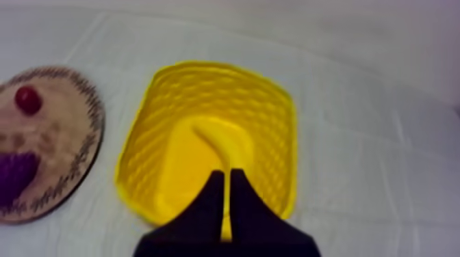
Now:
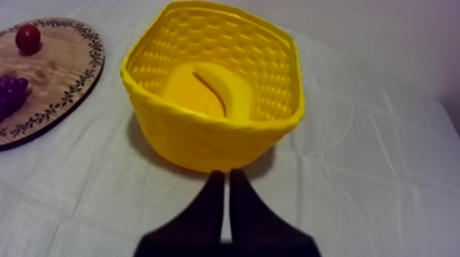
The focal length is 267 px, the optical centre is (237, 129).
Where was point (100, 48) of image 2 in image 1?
[98, 106]
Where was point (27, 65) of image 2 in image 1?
[32, 127]
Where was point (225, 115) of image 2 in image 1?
hidden
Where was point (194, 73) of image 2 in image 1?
[193, 128]
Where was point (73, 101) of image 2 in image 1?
[80, 173]
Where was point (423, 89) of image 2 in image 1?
[437, 100]
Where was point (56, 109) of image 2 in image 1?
[66, 182]
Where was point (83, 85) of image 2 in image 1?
[87, 154]
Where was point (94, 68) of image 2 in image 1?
[95, 132]
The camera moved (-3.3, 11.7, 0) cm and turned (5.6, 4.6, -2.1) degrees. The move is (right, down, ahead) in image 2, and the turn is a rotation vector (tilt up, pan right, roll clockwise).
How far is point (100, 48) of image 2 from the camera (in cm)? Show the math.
In image 1: (98, 106)
Lens distortion: too large to triangulate
Depth by eye ≈ 35.9 cm
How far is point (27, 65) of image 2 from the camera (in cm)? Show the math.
In image 1: (32, 127)
Lens distortion: too large to triangulate
Depth by eye ≈ 31.2 cm
